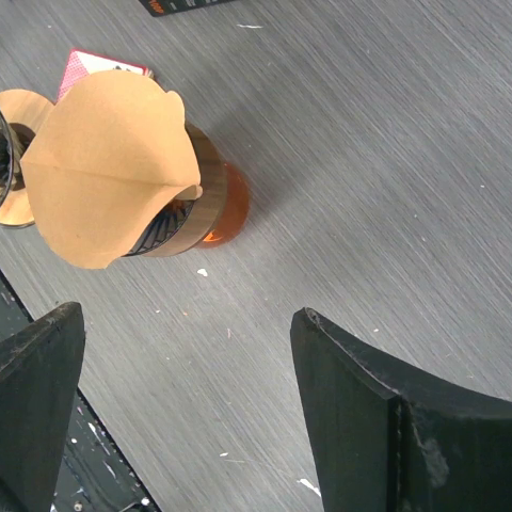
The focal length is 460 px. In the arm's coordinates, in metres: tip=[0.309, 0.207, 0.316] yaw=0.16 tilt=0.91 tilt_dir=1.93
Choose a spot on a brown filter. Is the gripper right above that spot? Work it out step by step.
Brown filter: at (109, 159)
Going straight down, the gripper lands at: (272, 283)
Error right in the image: about -0.065 m
Error up in the image: about 0.073 m
Image right, in the arm's axes = (cos(yaw), sin(yaw)) = (cos(0.16), sin(0.16)) = (0.987, 0.159)
Image up, in the arm's axes = (-sin(yaw), cos(yaw)) = (-0.159, 0.987)
Move = error right * image right + error up * image up = -0.065 * (0.987, 0.159) + 0.073 * (-0.159, 0.987) = (-0.076, 0.062) m
New position = tip + move = (0.309, 0.207) + (-0.076, 0.062) = (0.233, 0.269) m
Length of the move = sqrt((-0.076)^2 + 0.062^2) = 0.098 m
Lined up (within 0.02 m)? 0.098 >= 0.02, so no
